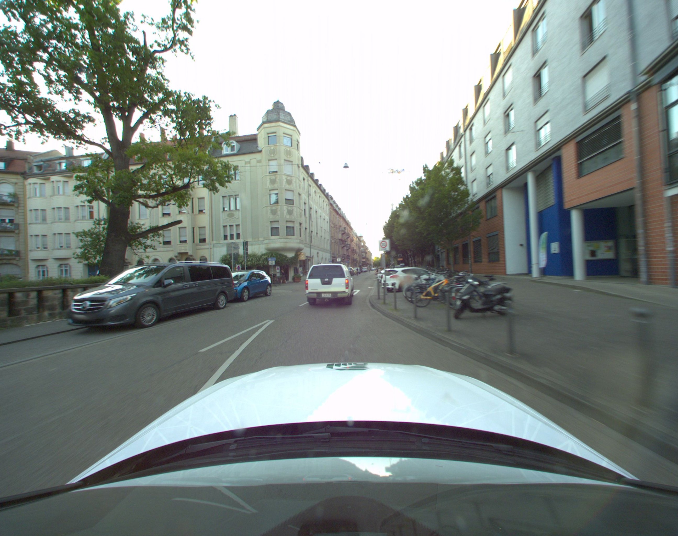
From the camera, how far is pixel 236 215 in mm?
30878

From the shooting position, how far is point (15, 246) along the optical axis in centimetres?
3526

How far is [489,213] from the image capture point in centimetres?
2303

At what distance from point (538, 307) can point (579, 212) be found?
30.7ft

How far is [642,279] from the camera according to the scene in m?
9.29

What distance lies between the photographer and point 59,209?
3441cm

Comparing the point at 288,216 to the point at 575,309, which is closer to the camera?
the point at 575,309

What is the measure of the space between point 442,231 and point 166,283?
71.9ft

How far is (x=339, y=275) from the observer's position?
387 inches

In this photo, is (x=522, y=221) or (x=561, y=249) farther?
(x=522, y=221)

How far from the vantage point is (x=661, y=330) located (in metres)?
4.37

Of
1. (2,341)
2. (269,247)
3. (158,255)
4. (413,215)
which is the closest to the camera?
(2,341)

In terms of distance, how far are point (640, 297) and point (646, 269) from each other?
3242 millimetres

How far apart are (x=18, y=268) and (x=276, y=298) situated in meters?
46.9

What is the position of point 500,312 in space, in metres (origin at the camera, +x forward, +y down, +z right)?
(6.65, 1.20, 4.11)

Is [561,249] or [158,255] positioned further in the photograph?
[158,255]

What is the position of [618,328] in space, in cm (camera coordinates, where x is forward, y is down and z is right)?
(470, 113, 509)

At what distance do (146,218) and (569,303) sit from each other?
41.6m

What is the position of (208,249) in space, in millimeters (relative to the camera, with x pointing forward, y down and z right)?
(31379, -2038, -16731)

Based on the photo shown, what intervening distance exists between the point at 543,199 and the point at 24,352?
923 inches

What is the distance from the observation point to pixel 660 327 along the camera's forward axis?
460 cm

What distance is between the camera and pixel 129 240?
49.8 ft

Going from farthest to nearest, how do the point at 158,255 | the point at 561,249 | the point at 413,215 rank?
the point at 158,255 > the point at 413,215 > the point at 561,249
